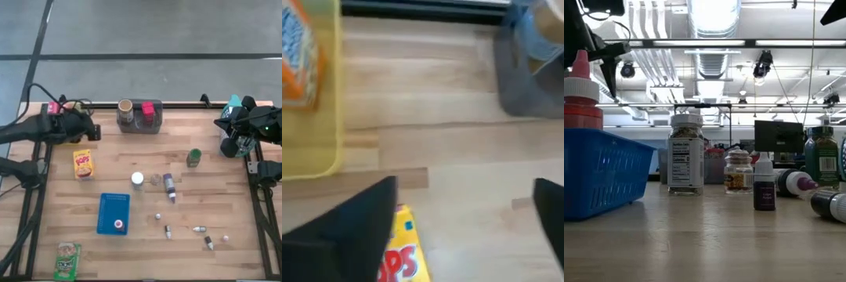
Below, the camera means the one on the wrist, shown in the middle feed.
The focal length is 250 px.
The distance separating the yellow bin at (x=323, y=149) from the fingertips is 0.206 meters.
